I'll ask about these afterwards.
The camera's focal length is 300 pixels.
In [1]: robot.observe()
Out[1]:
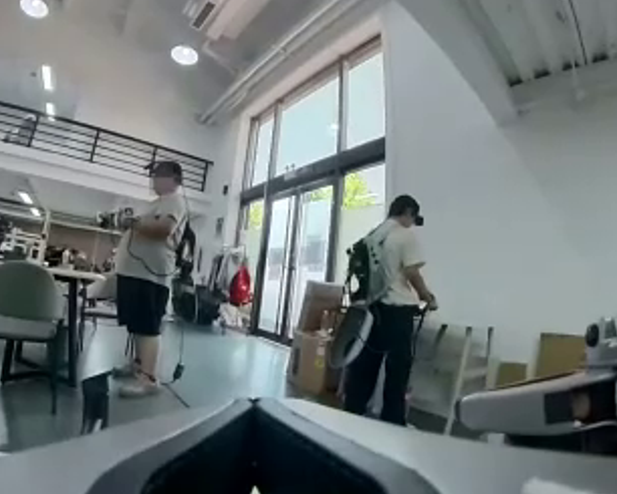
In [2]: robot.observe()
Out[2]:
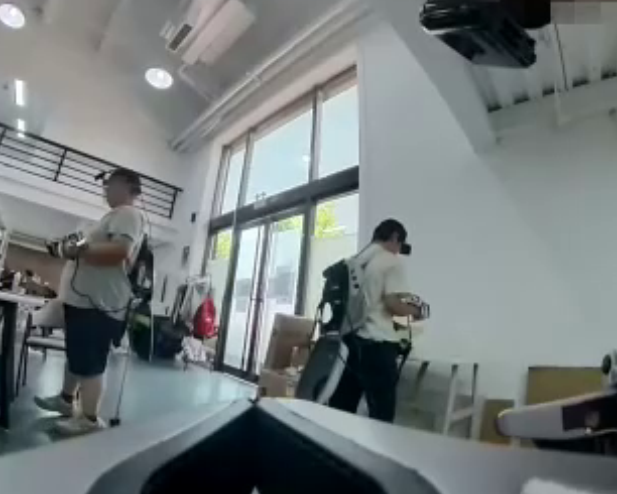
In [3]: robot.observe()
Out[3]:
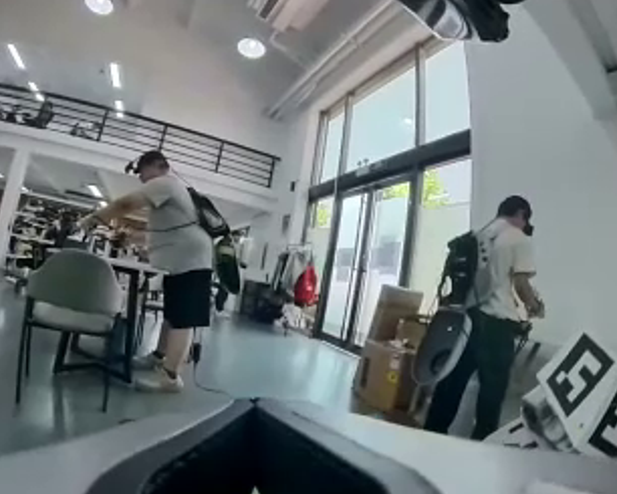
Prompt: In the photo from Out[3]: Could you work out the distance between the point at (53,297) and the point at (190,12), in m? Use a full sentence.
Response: The 3D distance between the point at (53,297) and the point at (190,12) comes to 6.75 meters.

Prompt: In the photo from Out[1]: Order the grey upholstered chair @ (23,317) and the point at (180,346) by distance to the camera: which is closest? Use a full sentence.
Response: The nearer to the camera, of the grey upholstered chair @ (23,317) and the point at (180,346), is the grey upholstered chair @ (23,317).

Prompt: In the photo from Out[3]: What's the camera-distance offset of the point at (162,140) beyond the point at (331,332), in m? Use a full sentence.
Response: Seen from the camera, the point at (162,140) lies further off than the point at (331,332) by about 1.04 meters.

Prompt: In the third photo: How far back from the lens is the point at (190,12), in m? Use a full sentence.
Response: The range from the camera to the point at (190,12) is 5.19 meters.

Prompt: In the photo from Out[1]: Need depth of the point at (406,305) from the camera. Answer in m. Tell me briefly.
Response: The depth of the point at (406,305) is 1.86 meters.

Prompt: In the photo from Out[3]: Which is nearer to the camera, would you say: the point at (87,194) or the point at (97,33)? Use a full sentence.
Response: Looking at the point at (87,194) and the point at (97,33), the camera sits closer to the point at (97,33).

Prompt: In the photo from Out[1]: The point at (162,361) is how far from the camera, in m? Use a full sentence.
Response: The camera sees the point at (162,361) at a depth of 2.55 meters.

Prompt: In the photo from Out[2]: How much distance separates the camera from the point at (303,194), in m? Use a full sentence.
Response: The point at (303,194) appears at a camera distance of 4.15 meters.

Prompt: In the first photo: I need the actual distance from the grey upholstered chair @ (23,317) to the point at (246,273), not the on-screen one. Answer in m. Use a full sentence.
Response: In the real scene, the grey upholstered chair @ (23,317) and the point at (246,273) are separated by 3.80 meters, point to point.

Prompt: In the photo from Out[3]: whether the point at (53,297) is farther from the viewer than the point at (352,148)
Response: nope

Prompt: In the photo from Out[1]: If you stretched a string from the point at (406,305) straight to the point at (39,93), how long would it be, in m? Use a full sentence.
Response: The distance of the point at (406,305) from the point at (39,93) is about 8.59 meters.

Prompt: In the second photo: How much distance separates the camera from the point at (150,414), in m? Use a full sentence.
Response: From the lens, the point at (150,414) is about 2.00 meters away.

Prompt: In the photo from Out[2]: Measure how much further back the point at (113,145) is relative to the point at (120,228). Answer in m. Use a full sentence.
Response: The additional distance from the camera to the point at (113,145), beyond the point at (120,228), is 4.02 meters.

